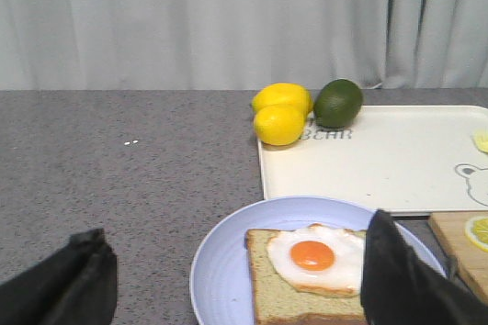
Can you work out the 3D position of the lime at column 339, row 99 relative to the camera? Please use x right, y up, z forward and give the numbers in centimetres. (12.8, 9.2, 64.4)
